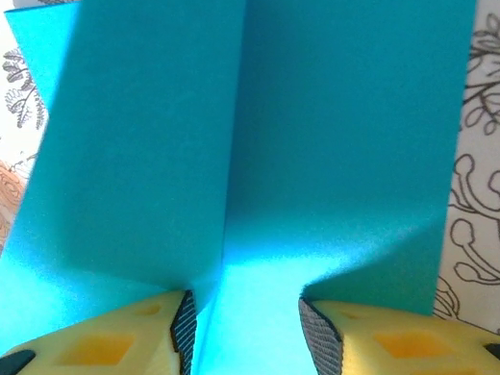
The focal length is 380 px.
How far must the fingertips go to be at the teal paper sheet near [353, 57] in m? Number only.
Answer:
0.065
